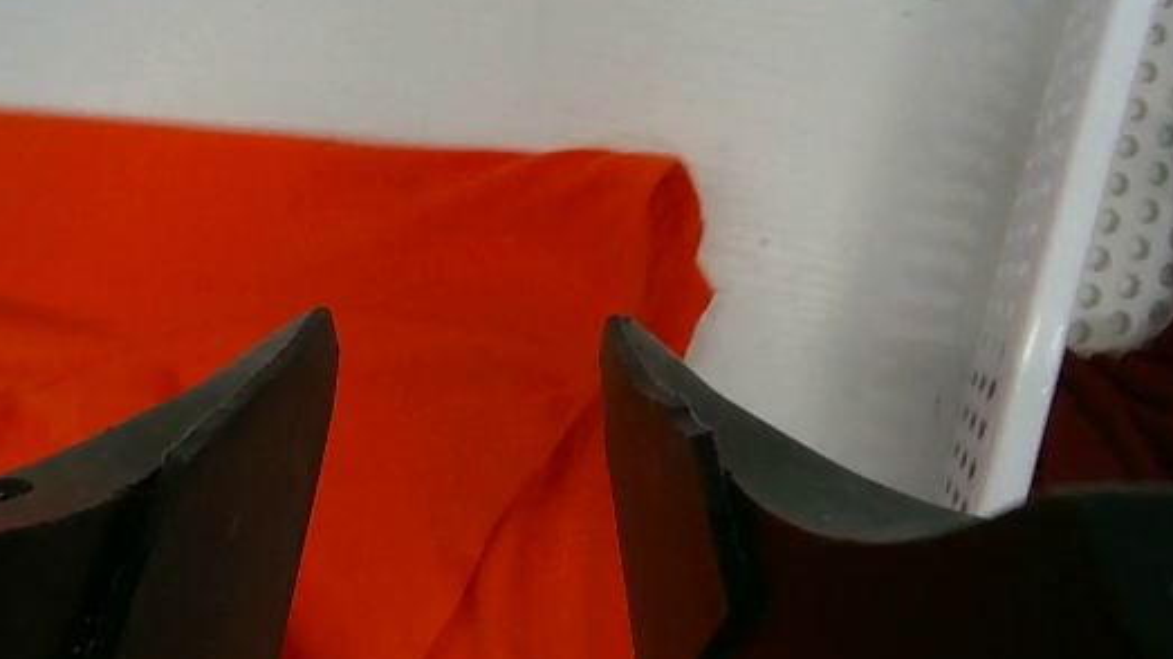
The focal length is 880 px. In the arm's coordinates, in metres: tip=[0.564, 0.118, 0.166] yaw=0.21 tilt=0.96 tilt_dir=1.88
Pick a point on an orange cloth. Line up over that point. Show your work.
Orange cloth: at (12, 281)
Going straight down, the gripper lands at: (541, 317)
Error right in the picture ≈ -0.192 m
Error up in the picture ≈ 0.010 m
Picture right, in the arm's axes = (cos(yaw), sin(yaw)) = (cos(0.21), sin(0.21)) = (0.978, 0.208)
Picture up, in the arm's axes = (-sin(yaw), cos(yaw)) = (-0.208, 0.978)
Move = error right · picture right + error up · picture up = -0.192 · (0.978, 0.208) + 0.010 · (-0.208, 0.978) = (-0.190, -0.030) m
New position = tip + move = (0.564, 0.118) + (-0.190, -0.030) = (0.374, 0.088) m
Length of the move = √((-0.190)² + (-0.030)²) = 0.192 m
Already lined up (within 0.02 m)? 0.192 ≥ 0.02, so no
